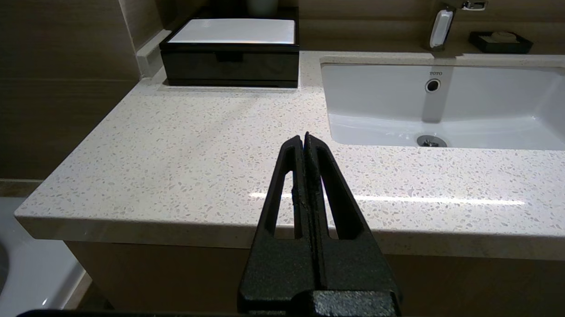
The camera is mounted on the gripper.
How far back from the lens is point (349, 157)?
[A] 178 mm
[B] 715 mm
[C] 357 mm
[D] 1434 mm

C

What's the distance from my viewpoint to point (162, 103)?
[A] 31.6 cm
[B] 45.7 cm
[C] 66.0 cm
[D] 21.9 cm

B

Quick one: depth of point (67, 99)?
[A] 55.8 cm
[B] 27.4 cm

A

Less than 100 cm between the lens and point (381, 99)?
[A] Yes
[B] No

A

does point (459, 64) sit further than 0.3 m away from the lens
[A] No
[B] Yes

B

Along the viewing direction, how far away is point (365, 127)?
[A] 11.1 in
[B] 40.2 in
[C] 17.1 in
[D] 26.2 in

D

